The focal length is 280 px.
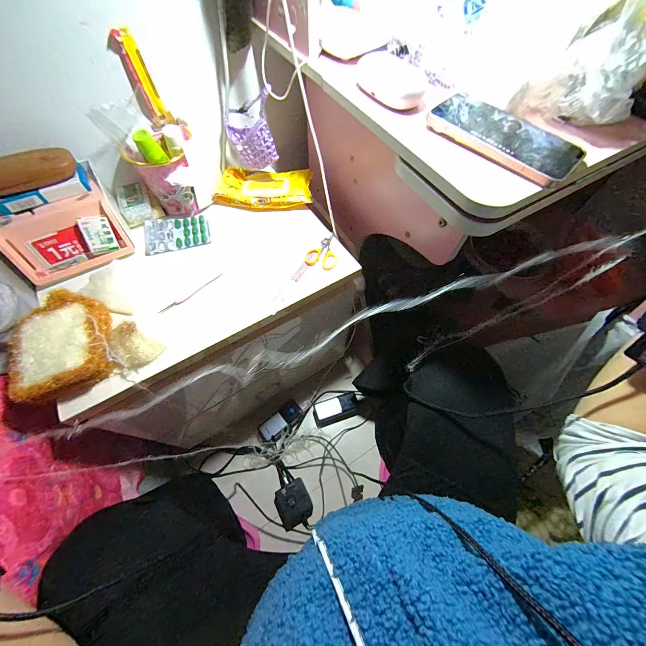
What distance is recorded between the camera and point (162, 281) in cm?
48.1

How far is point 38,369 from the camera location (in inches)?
14.83

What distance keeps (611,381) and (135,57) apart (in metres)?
0.78

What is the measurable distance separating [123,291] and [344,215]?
0.45 meters

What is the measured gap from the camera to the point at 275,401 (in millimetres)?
818

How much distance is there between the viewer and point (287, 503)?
2.341 ft

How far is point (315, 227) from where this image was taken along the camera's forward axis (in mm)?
567

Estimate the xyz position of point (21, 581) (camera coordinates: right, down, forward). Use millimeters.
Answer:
(-342, 293, 317)

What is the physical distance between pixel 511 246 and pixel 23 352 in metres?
0.87

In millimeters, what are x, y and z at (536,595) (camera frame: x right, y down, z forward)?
(137, 174, 179)

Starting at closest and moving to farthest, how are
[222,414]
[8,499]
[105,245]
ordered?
1. [8,499]
2. [105,245]
3. [222,414]

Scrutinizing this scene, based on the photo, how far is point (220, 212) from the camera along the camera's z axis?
0.58 metres

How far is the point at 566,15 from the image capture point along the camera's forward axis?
272 mm

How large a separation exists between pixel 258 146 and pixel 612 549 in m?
0.67

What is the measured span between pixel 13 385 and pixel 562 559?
0.60 m

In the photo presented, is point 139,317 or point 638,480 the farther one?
point 139,317

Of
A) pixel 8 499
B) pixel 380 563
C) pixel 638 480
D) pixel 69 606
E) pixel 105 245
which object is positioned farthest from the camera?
pixel 105 245

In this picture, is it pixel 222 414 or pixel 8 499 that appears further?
pixel 222 414

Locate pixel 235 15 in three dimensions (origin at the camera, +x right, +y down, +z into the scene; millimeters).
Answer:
(-136, -479, 435)

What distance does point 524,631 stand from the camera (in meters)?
0.17

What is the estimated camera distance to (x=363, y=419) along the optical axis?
83.3 centimetres

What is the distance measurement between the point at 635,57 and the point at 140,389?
2.243ft

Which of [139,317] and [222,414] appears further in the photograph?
[222,414]
